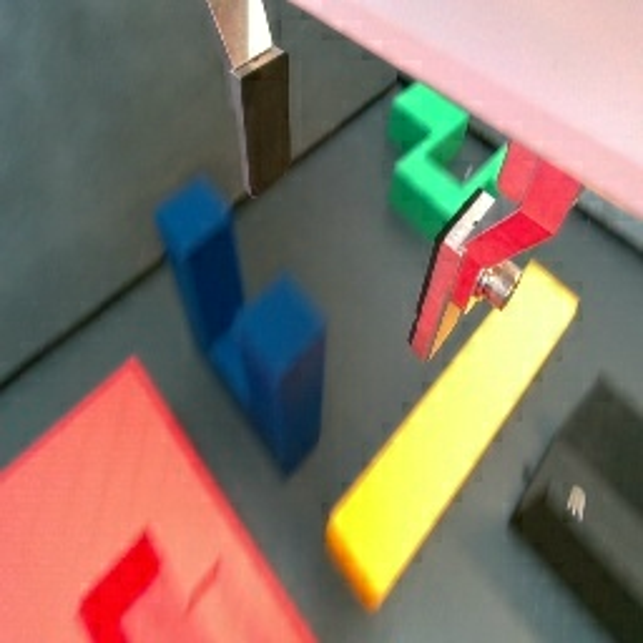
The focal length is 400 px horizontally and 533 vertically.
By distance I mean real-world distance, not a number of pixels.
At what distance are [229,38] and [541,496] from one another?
213mm

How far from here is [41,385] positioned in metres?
0.266

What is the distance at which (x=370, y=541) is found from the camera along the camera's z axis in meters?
0.195

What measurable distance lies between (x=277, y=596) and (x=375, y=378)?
13.7cm

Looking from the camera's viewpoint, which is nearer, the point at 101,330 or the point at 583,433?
the point at 583,433

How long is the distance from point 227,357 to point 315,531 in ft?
0.307

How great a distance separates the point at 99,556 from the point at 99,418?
0.052 m

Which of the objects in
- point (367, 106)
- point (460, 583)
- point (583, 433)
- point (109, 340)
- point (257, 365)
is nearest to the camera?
point (257, 365)

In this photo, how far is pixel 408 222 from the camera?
1.131 ft

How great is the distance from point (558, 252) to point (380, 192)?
158mm

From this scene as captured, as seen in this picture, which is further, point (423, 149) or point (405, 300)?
point (423, 149)

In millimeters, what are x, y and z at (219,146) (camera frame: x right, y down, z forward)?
(-79, -112, 329)

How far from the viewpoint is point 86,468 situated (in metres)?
0.189

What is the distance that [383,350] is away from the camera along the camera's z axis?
28.7cm

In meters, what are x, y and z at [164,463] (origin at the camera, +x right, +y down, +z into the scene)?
(-0.073, 0.051, 0.191)

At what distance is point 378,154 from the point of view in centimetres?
38.4

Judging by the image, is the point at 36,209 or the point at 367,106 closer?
the point at 36,209

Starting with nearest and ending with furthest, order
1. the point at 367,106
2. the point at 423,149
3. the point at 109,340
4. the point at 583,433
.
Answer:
the point at 583,433 → the point at 109,340 → the point at 423,149 → the point at 367,106

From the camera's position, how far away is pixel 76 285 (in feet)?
0.911

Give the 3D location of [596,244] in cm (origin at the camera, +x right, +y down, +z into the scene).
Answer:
(24.7, -5.2, 34.0)

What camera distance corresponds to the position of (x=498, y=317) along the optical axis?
25.8cm

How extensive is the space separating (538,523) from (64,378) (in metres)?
0.305

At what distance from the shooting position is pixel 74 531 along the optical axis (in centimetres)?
17.6
